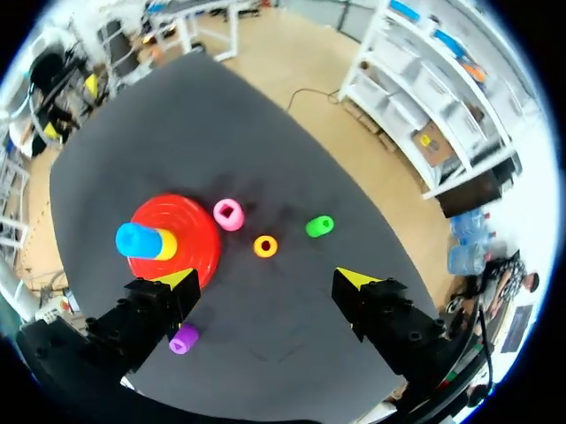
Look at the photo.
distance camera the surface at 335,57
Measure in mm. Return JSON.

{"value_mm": 1518}

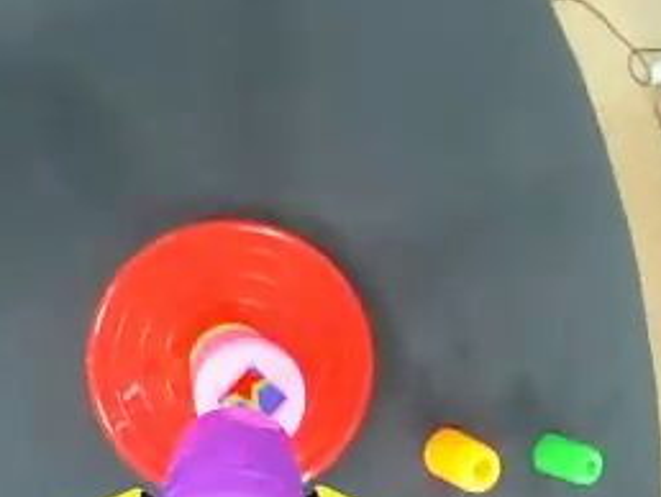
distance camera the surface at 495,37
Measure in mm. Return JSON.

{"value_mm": 388}

